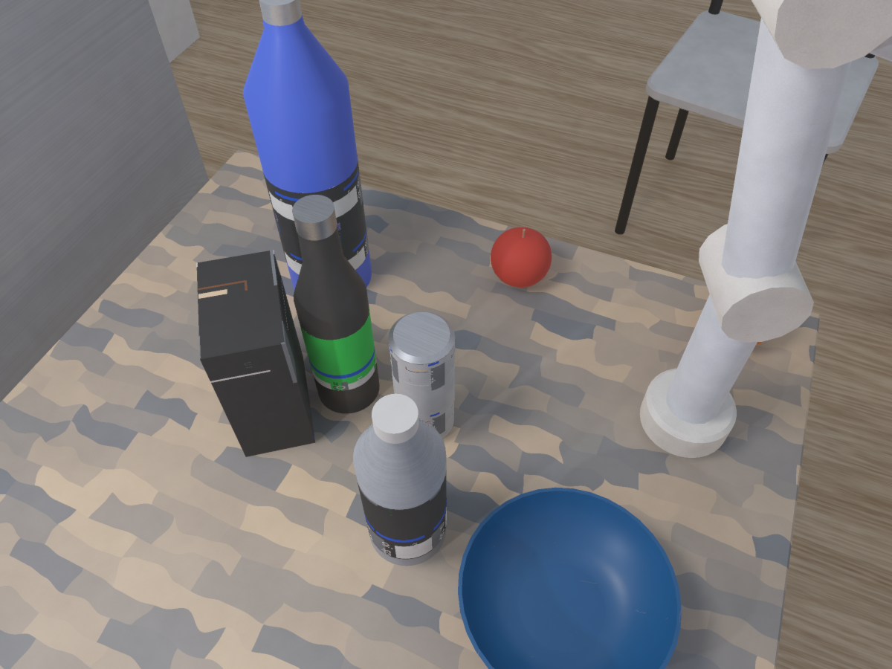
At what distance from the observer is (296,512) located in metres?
0.616

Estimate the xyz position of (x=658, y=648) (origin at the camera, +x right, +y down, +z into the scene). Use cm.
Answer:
(15.4, 22.7, 51.7)

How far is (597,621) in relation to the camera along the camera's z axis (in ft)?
1.823

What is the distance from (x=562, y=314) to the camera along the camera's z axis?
75.0 cm

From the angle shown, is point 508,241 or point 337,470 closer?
point 337,470

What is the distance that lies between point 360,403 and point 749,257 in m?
0.362

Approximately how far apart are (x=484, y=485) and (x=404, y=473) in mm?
171

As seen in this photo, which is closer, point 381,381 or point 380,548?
point 380,548

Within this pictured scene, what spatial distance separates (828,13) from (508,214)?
1726 mm

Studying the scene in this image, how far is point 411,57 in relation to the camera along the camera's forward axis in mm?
2533

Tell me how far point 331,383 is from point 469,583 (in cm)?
21.0

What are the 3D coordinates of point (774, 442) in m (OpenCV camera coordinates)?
(0.301, 0.099, 0.656)

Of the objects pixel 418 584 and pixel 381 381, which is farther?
pixel 381 381

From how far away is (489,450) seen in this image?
0.652 metres

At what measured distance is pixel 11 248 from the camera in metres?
0.738

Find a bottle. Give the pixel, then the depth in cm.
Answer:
(305, 132), 58.7 cm

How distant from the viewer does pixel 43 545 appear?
598 millimetres

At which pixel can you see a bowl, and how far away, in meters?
(568,586), 0.572 meters

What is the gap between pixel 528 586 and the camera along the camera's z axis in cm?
57.2
